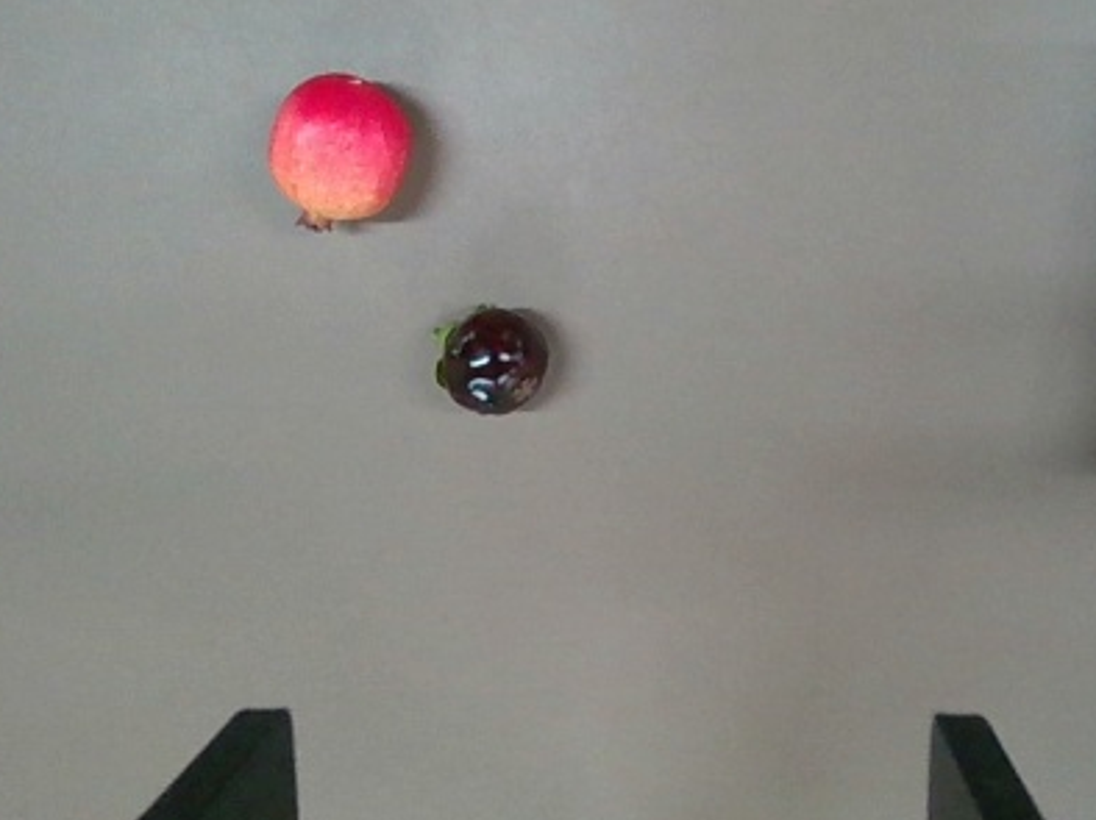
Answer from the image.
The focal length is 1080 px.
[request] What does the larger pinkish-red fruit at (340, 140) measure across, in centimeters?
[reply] 7.5 cm
